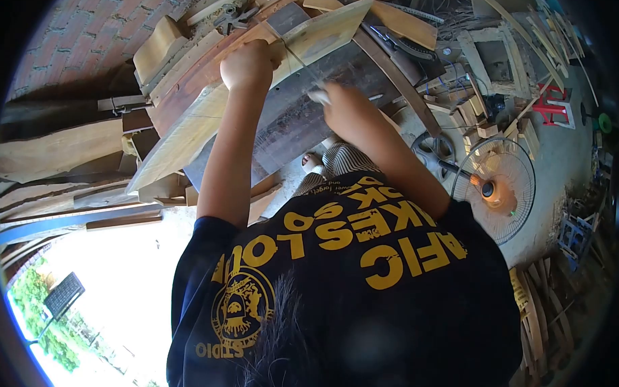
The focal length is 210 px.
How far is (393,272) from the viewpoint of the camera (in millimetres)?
165

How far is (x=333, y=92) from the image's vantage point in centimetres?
27.4

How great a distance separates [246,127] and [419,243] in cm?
25.2

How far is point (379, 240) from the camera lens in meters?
0.19

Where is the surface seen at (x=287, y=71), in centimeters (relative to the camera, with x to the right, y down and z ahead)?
(-5.1, -29.2, 43.4)

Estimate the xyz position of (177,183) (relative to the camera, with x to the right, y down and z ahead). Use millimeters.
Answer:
(-702, -52, 941)

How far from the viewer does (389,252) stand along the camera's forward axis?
0.18m

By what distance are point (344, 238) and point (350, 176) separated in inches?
8.82

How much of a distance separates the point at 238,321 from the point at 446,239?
0.735ft

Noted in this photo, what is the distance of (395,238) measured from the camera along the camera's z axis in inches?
7.25

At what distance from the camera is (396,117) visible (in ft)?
3.91

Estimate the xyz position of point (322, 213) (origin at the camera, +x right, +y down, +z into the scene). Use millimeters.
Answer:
(15, 24, 248)

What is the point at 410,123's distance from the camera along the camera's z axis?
4.026 feet

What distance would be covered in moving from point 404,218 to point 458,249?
0.242 ft

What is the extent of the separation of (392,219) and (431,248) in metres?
0.05

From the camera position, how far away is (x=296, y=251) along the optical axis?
19.2cm

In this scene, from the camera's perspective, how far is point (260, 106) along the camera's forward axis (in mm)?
276

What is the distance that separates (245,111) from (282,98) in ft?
1.02
